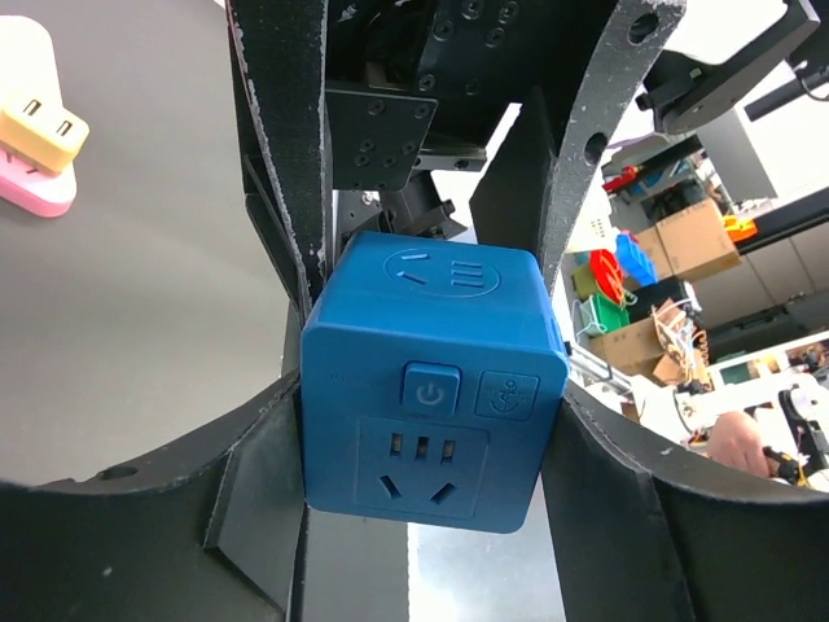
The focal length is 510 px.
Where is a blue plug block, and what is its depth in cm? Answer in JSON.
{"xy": [433, 369], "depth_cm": 10.8}
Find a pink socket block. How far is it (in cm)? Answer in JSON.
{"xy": [44, 195], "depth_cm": 34.0}
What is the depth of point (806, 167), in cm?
369.1
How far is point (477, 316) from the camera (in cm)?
11.4
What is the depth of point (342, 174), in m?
0.144
